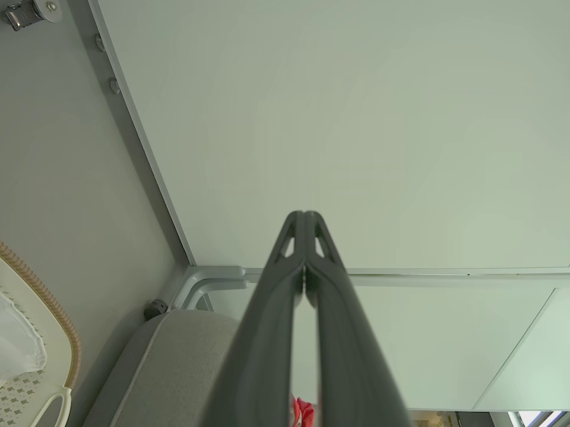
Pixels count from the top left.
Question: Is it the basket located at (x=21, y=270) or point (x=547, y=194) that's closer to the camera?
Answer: The basket located at (x=21, y=270)

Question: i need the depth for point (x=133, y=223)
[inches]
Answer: About 29.9 in

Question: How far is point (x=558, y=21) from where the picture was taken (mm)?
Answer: About 441 mm

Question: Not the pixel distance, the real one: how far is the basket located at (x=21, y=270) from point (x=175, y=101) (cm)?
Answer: About 42.9 cm

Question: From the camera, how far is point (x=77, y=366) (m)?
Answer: About 0.424 m

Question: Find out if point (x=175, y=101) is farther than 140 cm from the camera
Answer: No

